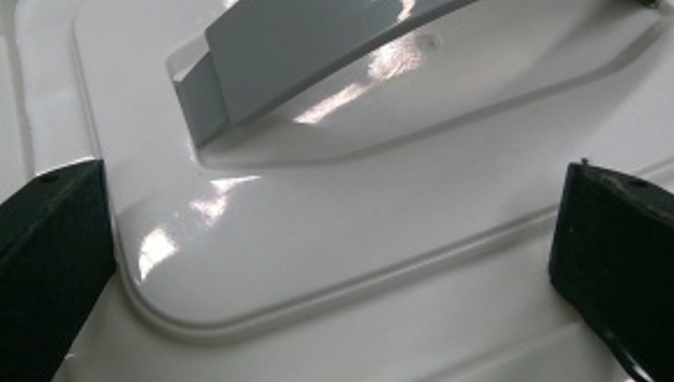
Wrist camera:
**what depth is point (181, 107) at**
That's 12.8cm.

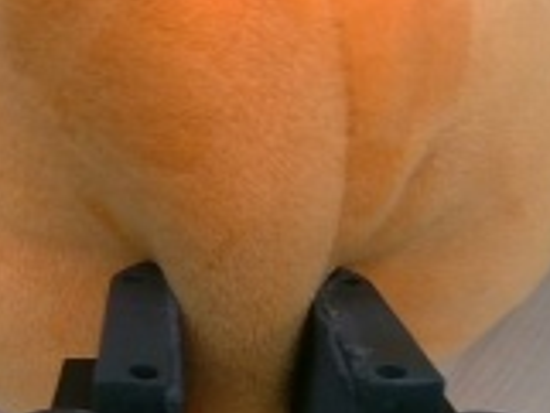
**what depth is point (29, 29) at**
That's 9.4cm.

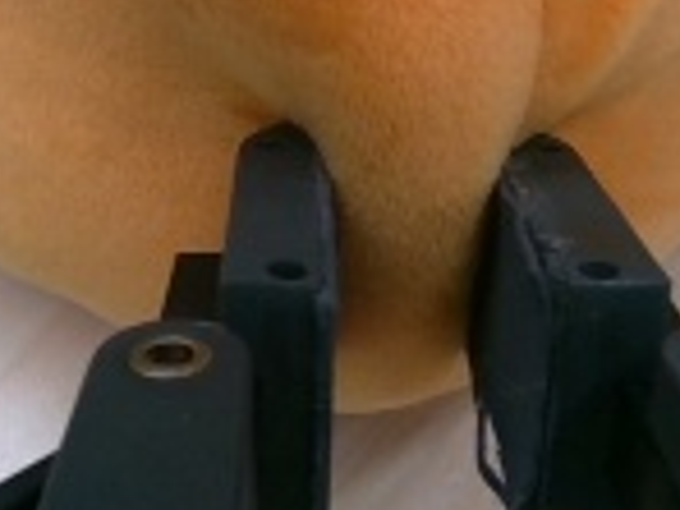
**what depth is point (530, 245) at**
That's 8.2cm.

